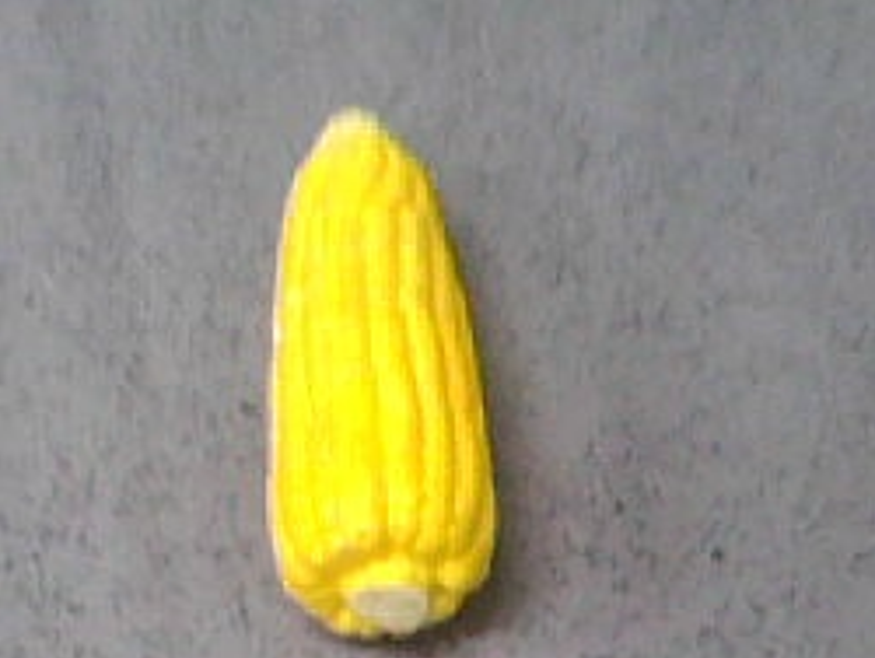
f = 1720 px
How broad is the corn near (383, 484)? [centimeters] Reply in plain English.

The corn near (383, 484) is approximately 5 cm in width.

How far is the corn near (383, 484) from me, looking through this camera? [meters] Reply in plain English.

The range from the camera to the corn near (383, 484) is 0.37 m.

